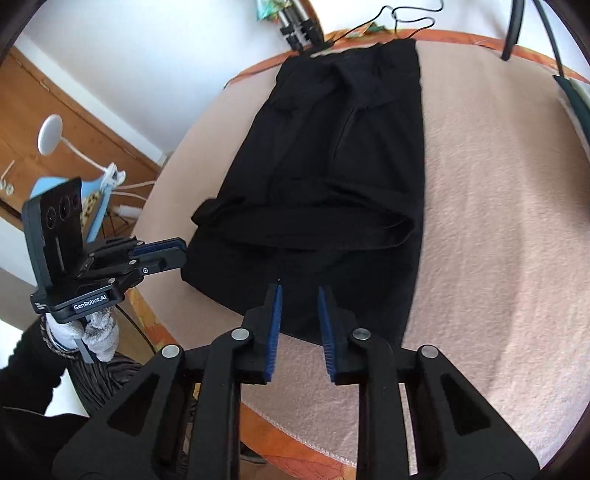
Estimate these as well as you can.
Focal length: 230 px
1. what's the real distance the point at (x=147, y=182) to the point at (x=401, y=197)
I need it in cm. Number only.
167.5
2. camera to the point at (x=269, y=64) distance pls
I need it in cm. Number only.
43.5
3. What's the distance from my viewpoint to the point at (x=455, y=287)? I need it in cm. Number only.
11.6
4. What's the camera's distance to the point at (x=147, y=182)? I need it in cm. Number only.
133.1
